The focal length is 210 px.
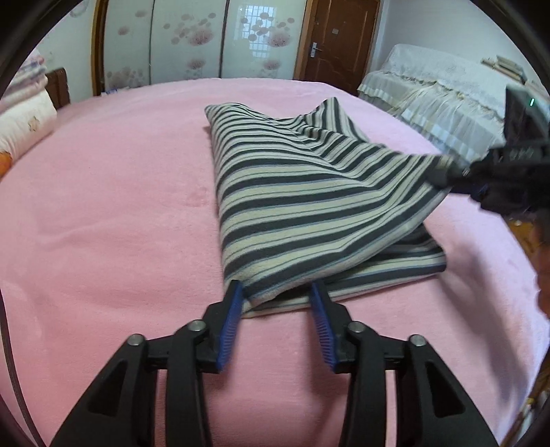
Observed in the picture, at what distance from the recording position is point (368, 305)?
12.7cm

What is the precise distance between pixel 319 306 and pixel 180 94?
0.816 m

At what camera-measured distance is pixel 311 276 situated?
121 millimetres

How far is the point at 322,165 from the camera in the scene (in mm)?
209

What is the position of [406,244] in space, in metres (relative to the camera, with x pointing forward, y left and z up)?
(0.166, -0.121, -0.010)

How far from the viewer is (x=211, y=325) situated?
0.264 ft

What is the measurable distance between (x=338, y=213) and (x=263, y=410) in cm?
14.1

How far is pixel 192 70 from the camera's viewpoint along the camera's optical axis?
1.381 m

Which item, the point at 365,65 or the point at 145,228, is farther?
the point at 365,65

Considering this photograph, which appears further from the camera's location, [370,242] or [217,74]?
[217,74]

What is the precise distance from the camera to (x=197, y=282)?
0.126 metres

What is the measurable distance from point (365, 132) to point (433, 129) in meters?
0.935

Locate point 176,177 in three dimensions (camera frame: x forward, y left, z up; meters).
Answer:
(0.203, 0.104, 0.060)

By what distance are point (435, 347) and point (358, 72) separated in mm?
3142

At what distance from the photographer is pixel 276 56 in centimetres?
143.4

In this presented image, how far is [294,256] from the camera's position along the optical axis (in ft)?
0.416

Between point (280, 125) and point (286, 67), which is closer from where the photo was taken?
point (280, 125)

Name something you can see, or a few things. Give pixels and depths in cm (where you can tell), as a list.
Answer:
- brown door (338, 41)
- striped garment (310, 193): 16.8 cm
